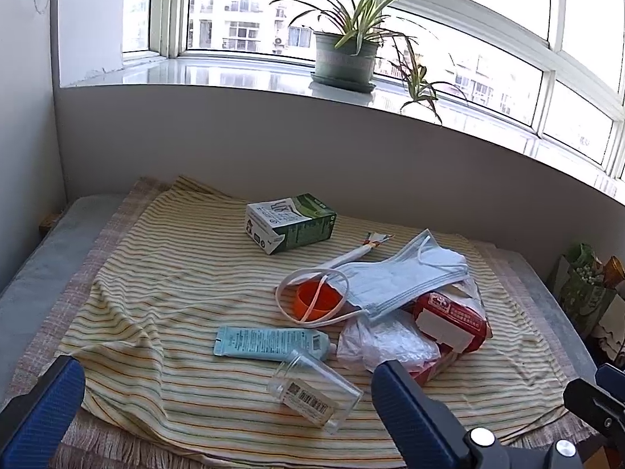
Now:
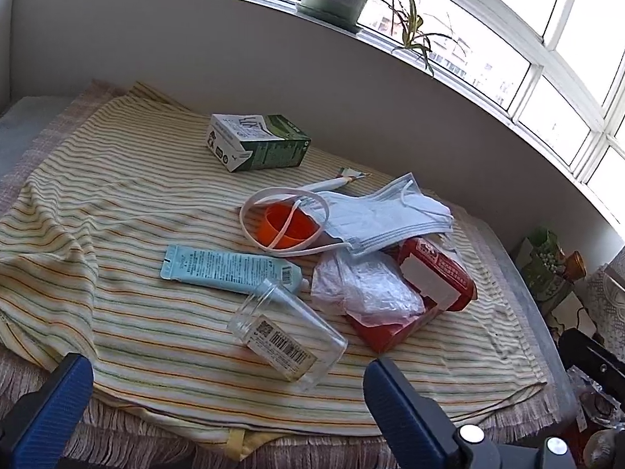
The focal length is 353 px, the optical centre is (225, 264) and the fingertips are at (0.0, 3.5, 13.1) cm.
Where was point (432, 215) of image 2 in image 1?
[445, 268]
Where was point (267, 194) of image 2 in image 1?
[298, 274]
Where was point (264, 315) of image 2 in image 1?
[294, 377]
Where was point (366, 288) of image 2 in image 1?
[381, 345]
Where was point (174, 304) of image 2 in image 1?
[225, 375]
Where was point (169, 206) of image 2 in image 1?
[217, 293]
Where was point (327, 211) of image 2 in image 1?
[349, 283]
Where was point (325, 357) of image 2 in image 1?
[346, 405]
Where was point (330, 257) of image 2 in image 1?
[353, 323]
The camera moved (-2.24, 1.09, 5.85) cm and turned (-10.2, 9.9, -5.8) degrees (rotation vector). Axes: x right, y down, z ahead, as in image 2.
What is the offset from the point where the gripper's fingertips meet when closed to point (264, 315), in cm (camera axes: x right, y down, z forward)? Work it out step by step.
In image 1: (294, 377)
Lens distortion: small
Corrected for the turn = (294, 377) rotated by (10.2, -9.9, 5.8) degrees = (223, 313)
Parallax in x = 223 - 264 = -41 px
Pixels from centre = 223 - 225 = -2 px
Depth = (focal length * move right - pixels from centre * move ahead) / parallax = (353 * (-2.24) - (-2) * 5.85) / (-41) = (-790.72 - (-11.7)) / (-41) = -779.02 / (-41) = 19.0 cm
Right of the camera = (x - centre x) * depth / focal length = (264 - 225) * 19.0 / 353 = 2.1 cm
Down from the camera = (y - centre y) * depth / focal length = (315 - 264) * 19.0 / 353 = 2.7 cm
Offset = (right, down, depth) - fingertips = (2.1, 2.7, 19.0) - (0.0, 3.5, 13.1) = (2.1, -0.8, 5.9) cm
Between the fingers? no
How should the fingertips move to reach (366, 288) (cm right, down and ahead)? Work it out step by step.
In image 1: (381, 345)
Lens distortion: too large to triangulate
Depth by eye ~ 22.7 cm
Right of the camera ~ 9.6 cm
Down from the camera ~ 1.6 cm
Offset = (right, down, depth) - fingertips = (9.6, 1.6, 22.7) - (0.0, 3.5, 13.1) = (9.6, -1.9, 9.6) cm
Between the fingers? no
